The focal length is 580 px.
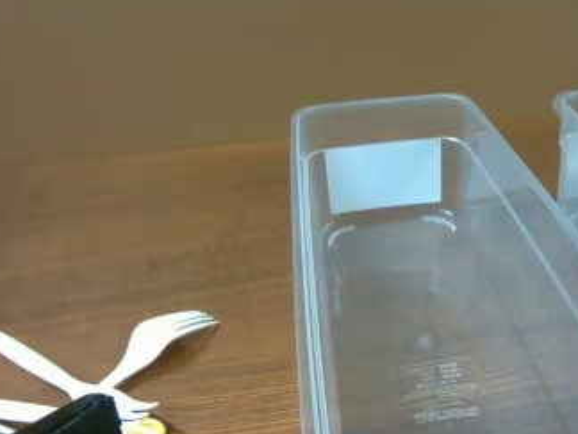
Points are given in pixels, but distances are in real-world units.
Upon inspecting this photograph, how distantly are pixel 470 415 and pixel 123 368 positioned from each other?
196 mm

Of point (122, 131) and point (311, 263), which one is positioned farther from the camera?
point (122, 131)

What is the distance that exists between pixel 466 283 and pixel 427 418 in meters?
0.116

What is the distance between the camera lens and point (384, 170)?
44.0 cm

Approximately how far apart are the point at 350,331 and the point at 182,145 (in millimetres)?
343

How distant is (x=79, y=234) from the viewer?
506 millimetres

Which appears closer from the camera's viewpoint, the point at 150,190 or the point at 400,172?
the point at 400,172

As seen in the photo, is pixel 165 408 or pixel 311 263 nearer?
pixel 311 263

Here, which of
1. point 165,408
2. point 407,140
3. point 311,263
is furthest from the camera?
point 407,140

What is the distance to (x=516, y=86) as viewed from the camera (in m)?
0.595

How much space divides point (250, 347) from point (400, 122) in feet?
0.626

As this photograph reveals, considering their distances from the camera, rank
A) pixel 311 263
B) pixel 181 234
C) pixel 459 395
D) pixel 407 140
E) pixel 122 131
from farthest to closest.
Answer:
pixel 122 131 → pixel 181 234 → pixel 407 140 → pixel 459 395 → pixel 311 263

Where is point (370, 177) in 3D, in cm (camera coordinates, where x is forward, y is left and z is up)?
(44.3, -6.3, 3.0)

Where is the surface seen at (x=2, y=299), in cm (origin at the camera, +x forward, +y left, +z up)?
(44.4, 19.4, -5.7)

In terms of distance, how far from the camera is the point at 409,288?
1.257ft

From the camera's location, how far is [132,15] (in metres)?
0.563

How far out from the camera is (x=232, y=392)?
33.3cm

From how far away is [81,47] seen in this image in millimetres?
580

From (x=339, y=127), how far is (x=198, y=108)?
0.230 metres

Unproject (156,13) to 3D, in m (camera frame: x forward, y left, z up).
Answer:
(0.562, 0.118, 0.186)

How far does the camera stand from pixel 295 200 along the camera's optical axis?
0.319m

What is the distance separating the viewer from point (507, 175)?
334mm

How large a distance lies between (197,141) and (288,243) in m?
0.224
